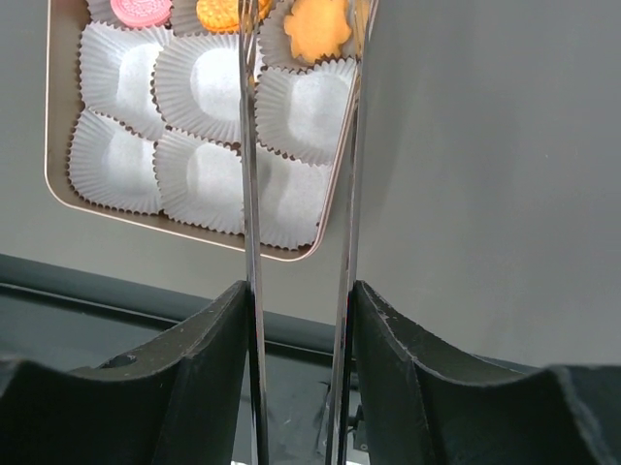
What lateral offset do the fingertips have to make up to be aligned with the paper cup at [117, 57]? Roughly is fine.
About 13 centimeters to the left, I think.

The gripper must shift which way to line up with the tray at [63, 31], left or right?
Going by the photo, left.

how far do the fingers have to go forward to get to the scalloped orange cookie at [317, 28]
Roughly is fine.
Estimated 17 centimeters.

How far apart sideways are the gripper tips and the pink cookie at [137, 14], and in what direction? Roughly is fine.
Estimate: 11 centimeters to the left.

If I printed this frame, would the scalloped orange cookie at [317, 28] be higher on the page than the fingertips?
Yes.

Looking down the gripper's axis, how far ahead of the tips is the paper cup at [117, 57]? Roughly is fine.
Close to 18 centimeters.

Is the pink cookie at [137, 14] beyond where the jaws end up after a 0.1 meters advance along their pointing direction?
Yes

